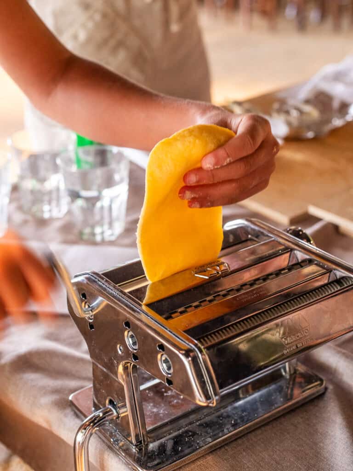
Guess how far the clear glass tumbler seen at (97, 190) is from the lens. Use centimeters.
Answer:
102.8 cm
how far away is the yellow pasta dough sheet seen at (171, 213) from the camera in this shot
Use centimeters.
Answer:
75.4 cm
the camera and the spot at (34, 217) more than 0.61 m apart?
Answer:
yes
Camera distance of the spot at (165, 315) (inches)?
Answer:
28.4 in
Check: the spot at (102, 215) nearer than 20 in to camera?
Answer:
no
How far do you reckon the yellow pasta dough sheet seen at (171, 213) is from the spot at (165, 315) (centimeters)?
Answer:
8.1 cm
